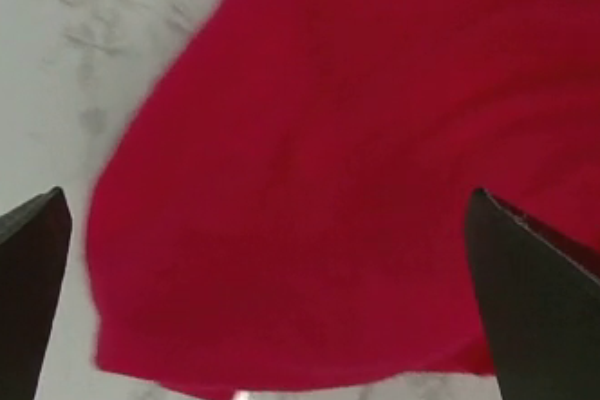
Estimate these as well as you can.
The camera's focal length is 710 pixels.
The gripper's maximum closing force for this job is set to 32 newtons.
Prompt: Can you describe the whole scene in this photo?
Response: A large piece of solid-coloured red fabric lies on a pale surface with greyish marks. Two dark gripper fingers reach in from the lower left and lower right edges.

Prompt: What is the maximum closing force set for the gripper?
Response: The maximum closing force is set to 32 newtons.

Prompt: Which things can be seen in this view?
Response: Red fabric, two gripper fingers, a pale marked surface

Prompt: Need the left-right offset of the shirt at (512, 38) wrt the fingertips. Measure in cm. Tell me briefly.
Response: 10.0 centimeters right.

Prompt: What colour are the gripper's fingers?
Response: Dark grey to black

